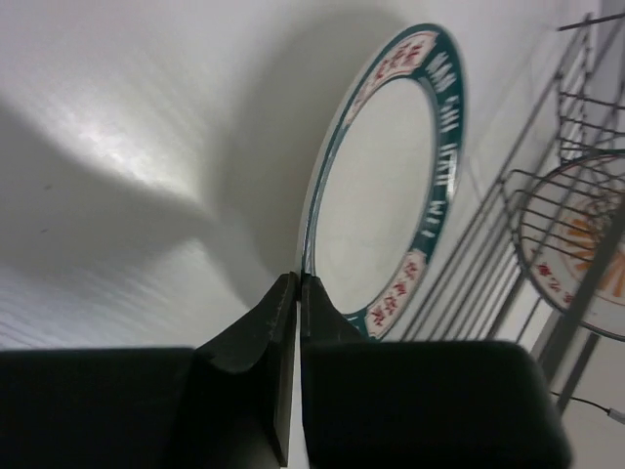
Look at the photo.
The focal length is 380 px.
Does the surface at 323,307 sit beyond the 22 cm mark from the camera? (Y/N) N
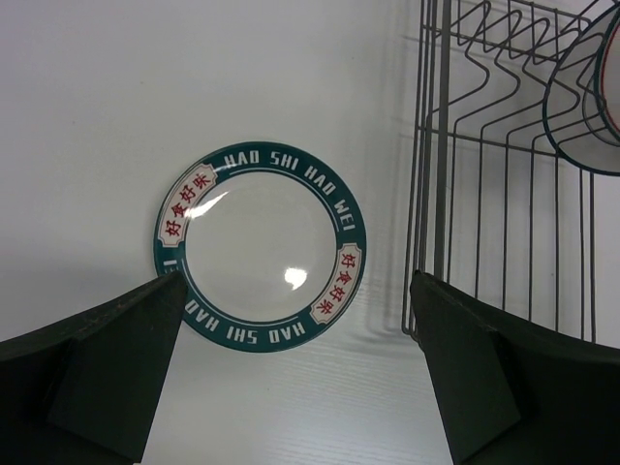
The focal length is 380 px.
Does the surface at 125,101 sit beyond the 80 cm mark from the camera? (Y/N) N
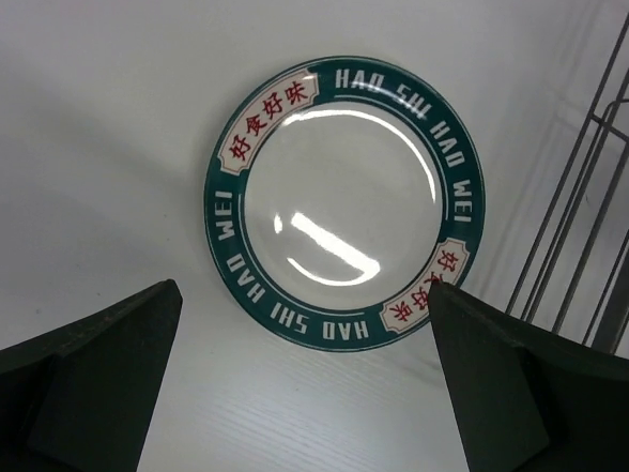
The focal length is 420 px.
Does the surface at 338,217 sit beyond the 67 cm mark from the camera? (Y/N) N
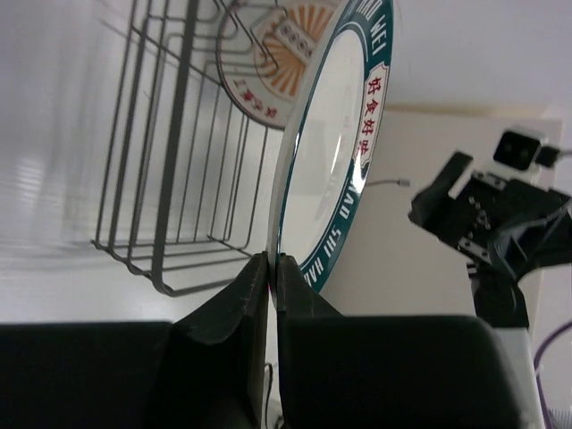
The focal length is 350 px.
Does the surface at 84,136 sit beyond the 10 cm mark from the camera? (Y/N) Y
